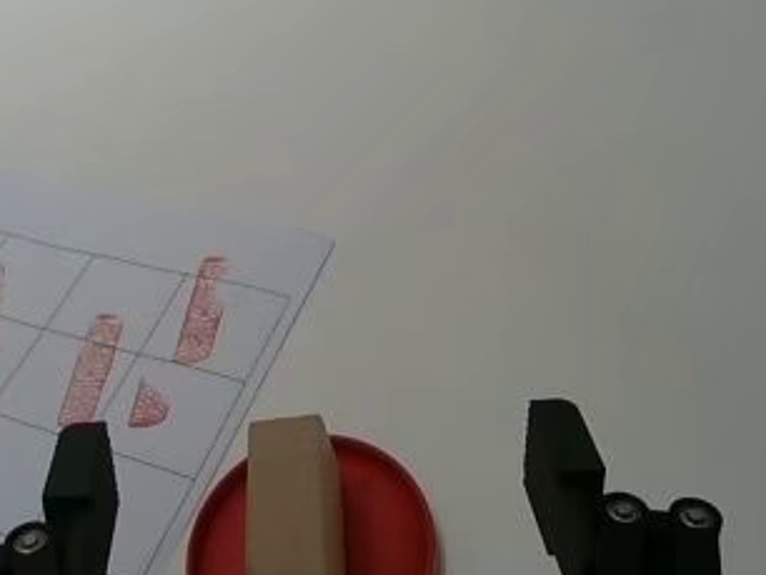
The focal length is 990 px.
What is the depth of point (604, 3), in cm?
35.7
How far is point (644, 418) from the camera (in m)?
0.26
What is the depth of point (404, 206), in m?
0.32
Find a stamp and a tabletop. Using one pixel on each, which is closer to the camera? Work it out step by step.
Stamp: pixel (294, 533), depth ≈ 21.5 cm
Tabletop: pixel (697, 166), depth ≈ 30.2 cm
Comparison: 21.5 < 30.2
Answer: stamp
